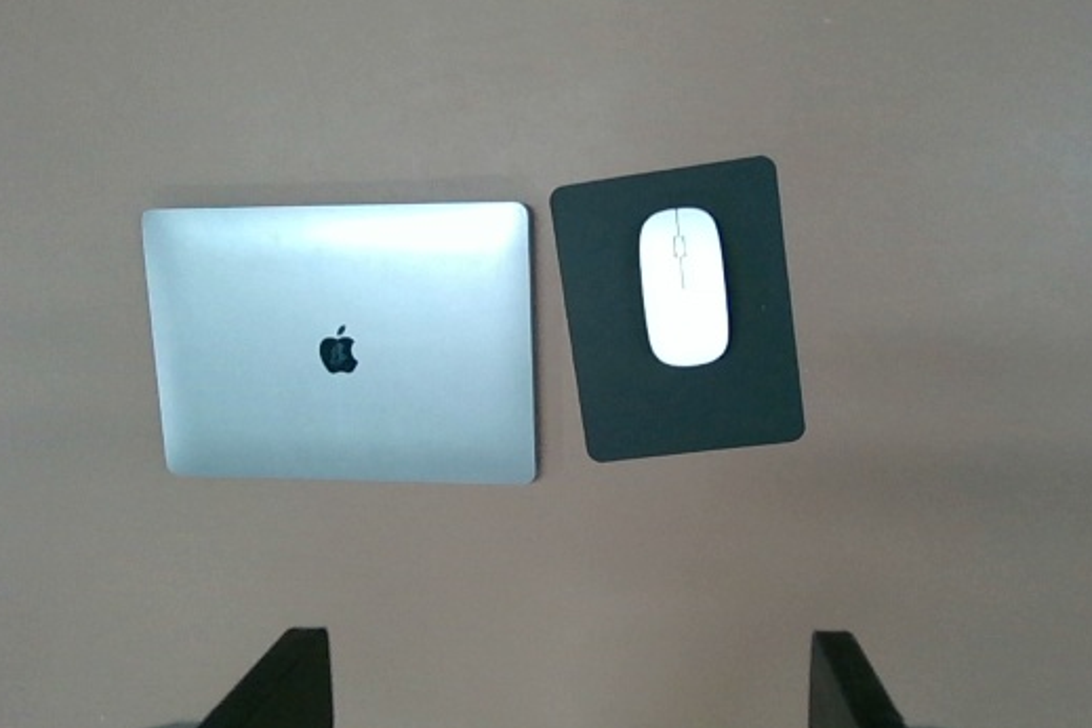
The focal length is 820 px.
[request] Would shoving the laptop rightward bring it closer to the middle of the picture?
[reply] yes
[request] If someone named the wrong side of the mouse for the laptop from the camera's view, which side would a correction say: left or right?
[reply] left
[request] Suppose the mouse gets the label 'larger item' and the laptop gets 'smaller item'. Is that labeling mistaken?
[reply] yes
[request] Set down on a tray, which would leave more free space on it, the laptop or the mouse?
[reply] the mouse
